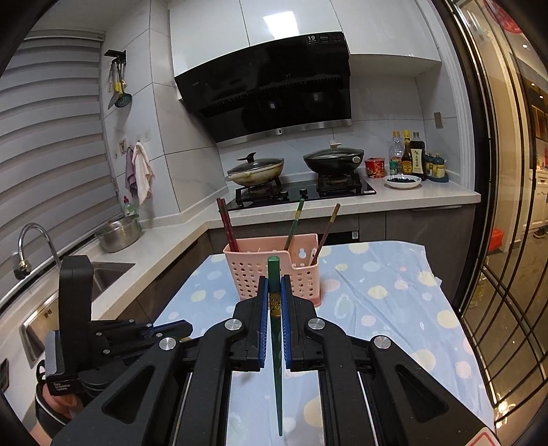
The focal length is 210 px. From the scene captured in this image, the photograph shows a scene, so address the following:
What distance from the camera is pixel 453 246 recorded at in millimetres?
767

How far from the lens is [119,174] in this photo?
0.968 meters

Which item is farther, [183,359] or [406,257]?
[406,257]

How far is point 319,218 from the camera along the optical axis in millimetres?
851

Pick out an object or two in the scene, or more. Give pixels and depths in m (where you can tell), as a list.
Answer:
- sink (103,274): 0.698 m
- green chopstick (275,329)

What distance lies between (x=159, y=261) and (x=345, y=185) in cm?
90.0

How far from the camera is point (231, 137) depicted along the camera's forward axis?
4.169 ft

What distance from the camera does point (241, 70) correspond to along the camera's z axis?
0.817 meters

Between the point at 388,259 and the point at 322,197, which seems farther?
the point at 322,197

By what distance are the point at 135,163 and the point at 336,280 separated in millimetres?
1030

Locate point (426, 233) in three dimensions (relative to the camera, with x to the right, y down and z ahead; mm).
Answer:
(673, 10, 775)

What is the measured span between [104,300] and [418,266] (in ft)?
2.889

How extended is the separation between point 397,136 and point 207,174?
1.206 metres

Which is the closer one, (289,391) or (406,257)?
(289,391)

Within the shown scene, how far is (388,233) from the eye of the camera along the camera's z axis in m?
0.818

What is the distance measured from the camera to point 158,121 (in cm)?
80.5

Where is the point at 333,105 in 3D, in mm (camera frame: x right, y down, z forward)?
(329, -712, 1032)

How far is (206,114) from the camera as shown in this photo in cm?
108.8
